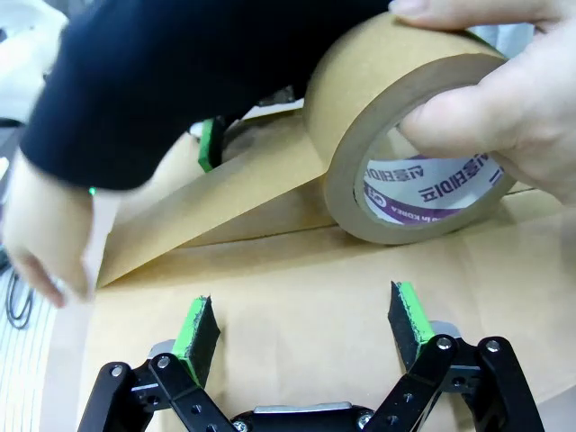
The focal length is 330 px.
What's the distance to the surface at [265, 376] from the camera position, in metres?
0.137

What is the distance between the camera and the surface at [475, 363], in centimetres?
8.5

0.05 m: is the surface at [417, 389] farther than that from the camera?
Yep

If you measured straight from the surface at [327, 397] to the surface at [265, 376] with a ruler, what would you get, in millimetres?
30

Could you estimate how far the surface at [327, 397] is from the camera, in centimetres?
12.7

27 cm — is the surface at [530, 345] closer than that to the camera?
Yep

